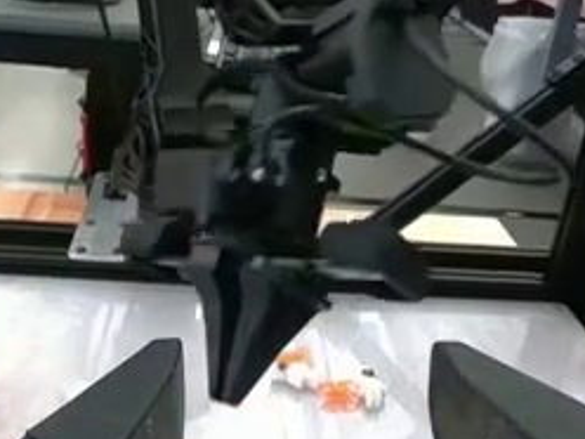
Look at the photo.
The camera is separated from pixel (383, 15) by 15 inches.
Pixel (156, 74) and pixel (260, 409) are 11 inches apart.
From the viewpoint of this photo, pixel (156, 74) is 24 inches away.
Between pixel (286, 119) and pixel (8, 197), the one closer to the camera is pixel (286, 119).
